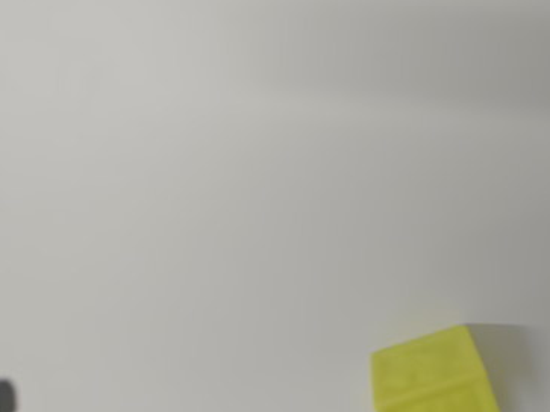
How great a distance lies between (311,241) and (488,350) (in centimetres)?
11.0

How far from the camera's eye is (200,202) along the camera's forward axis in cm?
39.0

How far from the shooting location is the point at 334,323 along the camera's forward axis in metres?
0.400

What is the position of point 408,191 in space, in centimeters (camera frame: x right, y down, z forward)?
(6.7, -0.7, 37.9)

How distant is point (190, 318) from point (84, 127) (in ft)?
0.365

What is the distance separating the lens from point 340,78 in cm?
36.9

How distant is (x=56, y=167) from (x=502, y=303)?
0.774ft

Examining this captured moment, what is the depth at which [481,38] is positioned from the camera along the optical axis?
1.175 feet

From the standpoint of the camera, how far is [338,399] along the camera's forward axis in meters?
0.410

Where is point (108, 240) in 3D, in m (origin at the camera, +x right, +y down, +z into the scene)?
(-0.085, 0.017, 0.399)

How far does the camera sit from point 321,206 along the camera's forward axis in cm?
38.5

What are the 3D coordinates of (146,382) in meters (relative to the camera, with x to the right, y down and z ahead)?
(-0.068, 0.094, 0.417)

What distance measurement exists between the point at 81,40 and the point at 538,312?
265mm

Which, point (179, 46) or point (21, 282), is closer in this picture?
point (179, 46)

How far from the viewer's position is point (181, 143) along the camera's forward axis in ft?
1.259

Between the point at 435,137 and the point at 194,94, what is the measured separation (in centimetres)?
12.0

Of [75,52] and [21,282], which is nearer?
[75,52]

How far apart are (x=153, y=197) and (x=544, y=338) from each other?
21.4cm

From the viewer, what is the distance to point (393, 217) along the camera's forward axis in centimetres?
38.3

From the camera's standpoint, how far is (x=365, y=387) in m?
0.407

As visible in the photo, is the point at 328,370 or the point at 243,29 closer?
the point at 243,29
